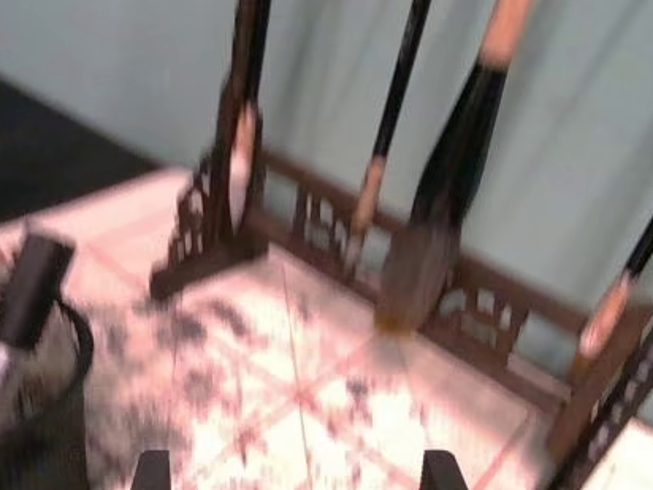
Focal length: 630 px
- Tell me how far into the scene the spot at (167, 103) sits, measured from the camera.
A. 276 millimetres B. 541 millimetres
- B. 541 millimetres
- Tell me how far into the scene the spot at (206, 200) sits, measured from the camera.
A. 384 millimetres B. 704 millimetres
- A. 384 millimetres
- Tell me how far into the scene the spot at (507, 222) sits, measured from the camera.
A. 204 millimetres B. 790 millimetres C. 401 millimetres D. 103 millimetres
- C. 401 millimetres
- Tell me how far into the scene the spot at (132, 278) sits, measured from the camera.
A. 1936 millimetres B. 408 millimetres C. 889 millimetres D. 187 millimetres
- B. 408 millimetres
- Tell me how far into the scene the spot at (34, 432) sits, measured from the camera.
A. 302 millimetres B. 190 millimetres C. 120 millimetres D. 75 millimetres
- B. 190 millimetres
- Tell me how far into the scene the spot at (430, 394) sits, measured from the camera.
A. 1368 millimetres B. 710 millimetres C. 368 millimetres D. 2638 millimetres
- C. 368 millimetres
